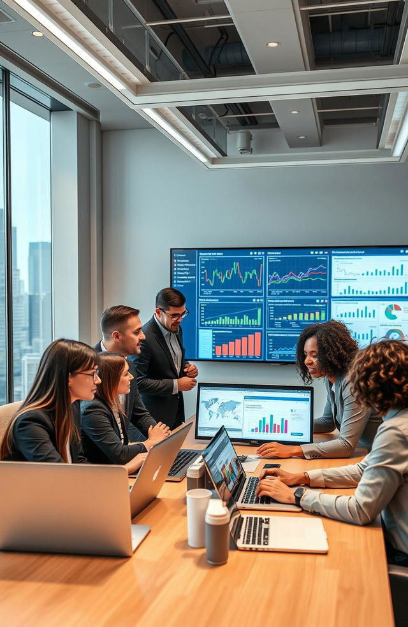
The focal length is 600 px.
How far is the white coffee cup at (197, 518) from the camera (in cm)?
172.5
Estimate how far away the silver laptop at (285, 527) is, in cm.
181.1
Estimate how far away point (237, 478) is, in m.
2.061
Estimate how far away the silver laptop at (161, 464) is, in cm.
197.0
